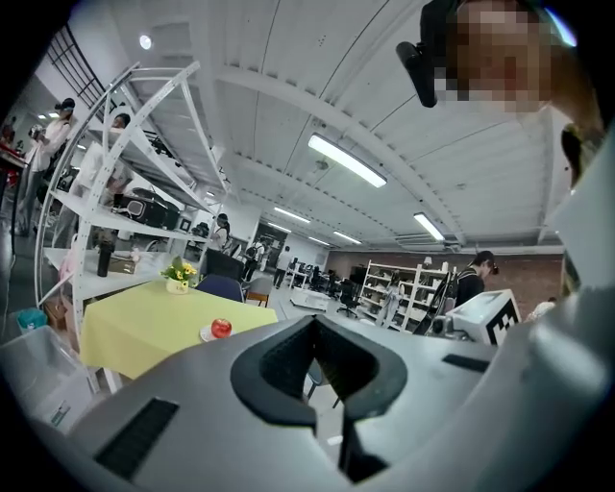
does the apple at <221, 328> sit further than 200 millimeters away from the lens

Yes.

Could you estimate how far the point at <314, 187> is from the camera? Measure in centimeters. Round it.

Roughly 330 centimeters.

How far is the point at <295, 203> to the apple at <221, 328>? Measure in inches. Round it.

Roughly 172 inches.

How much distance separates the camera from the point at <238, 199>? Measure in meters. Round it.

Roughly 4.79 meters.

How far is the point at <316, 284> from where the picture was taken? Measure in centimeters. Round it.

Roughly 484 centimeters.

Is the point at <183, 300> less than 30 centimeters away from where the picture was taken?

No.

